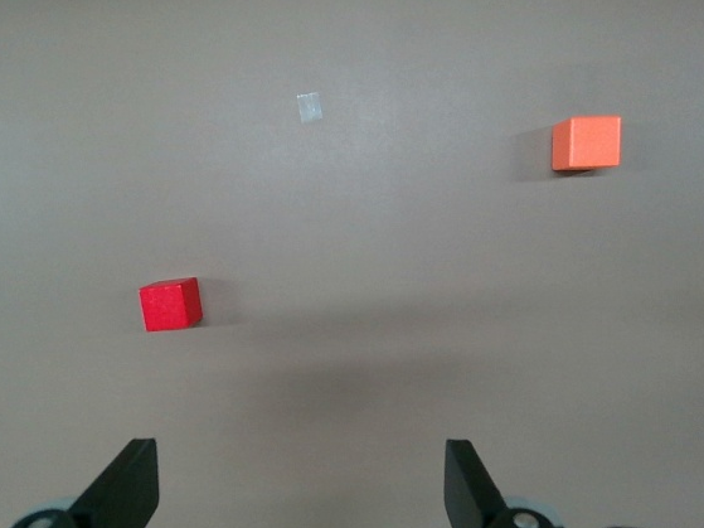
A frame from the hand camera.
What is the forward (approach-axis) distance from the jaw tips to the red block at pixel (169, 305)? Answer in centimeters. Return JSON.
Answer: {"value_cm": 35.8}
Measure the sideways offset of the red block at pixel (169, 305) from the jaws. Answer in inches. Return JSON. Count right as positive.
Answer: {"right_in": -6.6}
